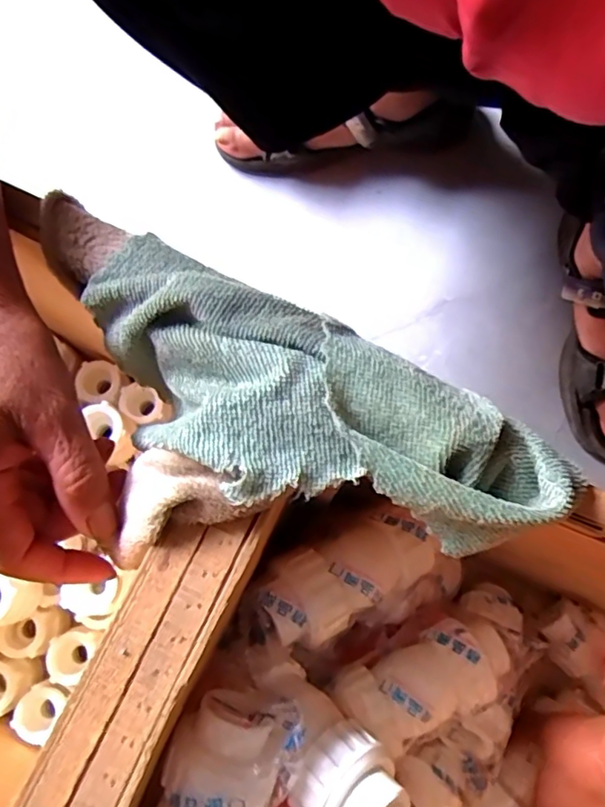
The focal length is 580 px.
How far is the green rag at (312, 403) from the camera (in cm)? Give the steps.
Edges: (41, 235), (579, 489)
True size ~ 25.2 cm
Size in the image = sqrt((579 - 41)**2 + (489 - 235)**2) = 595 px
Distance = focal length * true size / size in the image = 580 * 25.2 / 595 = 24.6 cm
